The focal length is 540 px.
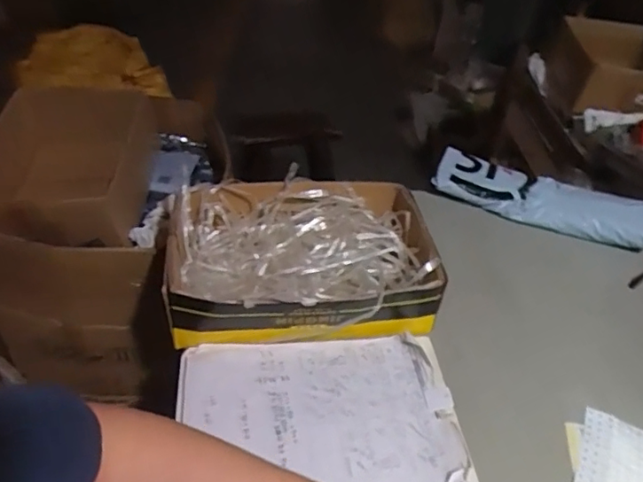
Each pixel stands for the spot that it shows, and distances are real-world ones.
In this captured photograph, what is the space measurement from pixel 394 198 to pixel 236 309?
31.5 cm

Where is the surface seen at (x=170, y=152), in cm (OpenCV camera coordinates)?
(-31.5, -18.4, 114.3)

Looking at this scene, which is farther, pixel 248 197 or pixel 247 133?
pixel 247 133

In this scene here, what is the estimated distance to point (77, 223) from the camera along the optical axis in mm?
866

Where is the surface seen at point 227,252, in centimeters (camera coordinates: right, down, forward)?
(-13.4, 1.6, 78.1)

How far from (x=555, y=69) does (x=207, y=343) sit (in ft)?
4.056

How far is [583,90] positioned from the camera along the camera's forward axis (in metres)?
1.221

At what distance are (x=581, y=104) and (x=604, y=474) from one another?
904 millimetres

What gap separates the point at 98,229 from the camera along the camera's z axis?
0.868 meters

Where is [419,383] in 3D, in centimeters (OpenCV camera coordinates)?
(12.2, 17.7, 67.3)

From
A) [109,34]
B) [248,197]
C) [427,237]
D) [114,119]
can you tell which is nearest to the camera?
[427,237]

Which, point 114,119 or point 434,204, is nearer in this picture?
point 434,204

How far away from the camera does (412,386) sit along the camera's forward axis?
0.671 meters

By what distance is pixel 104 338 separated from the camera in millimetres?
917

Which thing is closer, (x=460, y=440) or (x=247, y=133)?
(x=460, y=440)

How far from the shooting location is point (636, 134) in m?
1.109

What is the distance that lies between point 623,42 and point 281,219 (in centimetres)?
114.0

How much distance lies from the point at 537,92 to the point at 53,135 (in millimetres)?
1168

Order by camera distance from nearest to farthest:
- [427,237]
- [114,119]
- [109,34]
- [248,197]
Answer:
[427,237] < [248,197] < [114,119] < [109,34]

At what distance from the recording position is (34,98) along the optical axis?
105.5 centimetres

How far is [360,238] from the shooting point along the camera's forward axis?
0.752 m

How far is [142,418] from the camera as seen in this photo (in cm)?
40.4

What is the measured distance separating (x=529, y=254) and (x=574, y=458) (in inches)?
15.31
